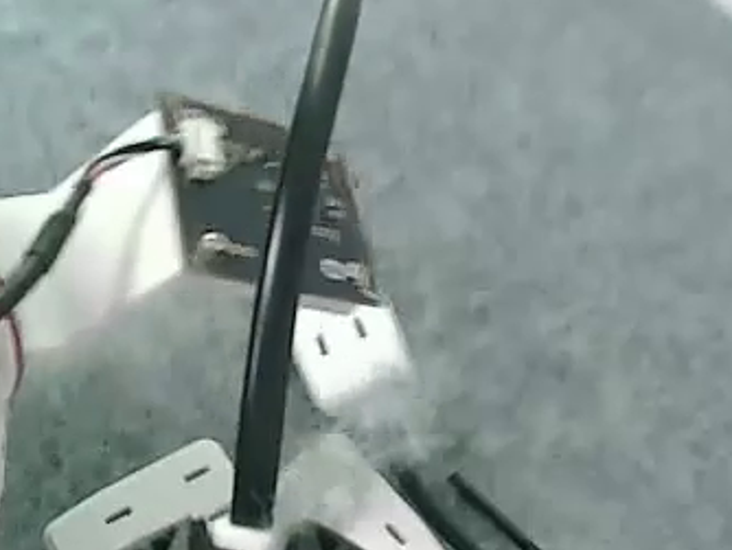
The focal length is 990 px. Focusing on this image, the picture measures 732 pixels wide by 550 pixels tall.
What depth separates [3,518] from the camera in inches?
9.59

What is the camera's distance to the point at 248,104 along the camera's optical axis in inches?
13.65

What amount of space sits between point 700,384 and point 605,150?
99 mm

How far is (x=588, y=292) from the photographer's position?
13.21 inches

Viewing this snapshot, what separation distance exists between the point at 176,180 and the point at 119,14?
20.9 cm

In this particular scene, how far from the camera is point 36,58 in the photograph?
13.17 inches

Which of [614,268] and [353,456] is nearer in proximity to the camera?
[353,456]

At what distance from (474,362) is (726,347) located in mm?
91

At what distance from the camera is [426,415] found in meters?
0.29

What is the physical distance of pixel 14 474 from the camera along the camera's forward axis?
0.25 metres

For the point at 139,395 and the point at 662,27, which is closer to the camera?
the point at 139,395

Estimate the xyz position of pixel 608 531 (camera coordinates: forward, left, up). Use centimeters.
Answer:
(28.5, -7.0, -7.4)

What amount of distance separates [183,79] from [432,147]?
0.296 ft

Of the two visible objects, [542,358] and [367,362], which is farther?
[542,358]

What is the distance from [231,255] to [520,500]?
0.15m

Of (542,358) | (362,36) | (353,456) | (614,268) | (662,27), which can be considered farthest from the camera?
(662,27)

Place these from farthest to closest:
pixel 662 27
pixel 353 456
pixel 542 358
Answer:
pixel 662 27, pixel 542 358, pixel 353 456

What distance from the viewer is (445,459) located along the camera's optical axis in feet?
0.94

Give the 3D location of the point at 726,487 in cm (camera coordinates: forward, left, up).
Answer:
(30.4, -10.9, -6.5)

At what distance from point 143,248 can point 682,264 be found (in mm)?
238

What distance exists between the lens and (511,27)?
405 mm

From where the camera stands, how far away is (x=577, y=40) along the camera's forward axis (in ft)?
1.35

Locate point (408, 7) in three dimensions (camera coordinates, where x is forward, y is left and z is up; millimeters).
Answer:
(396, -16, 103)
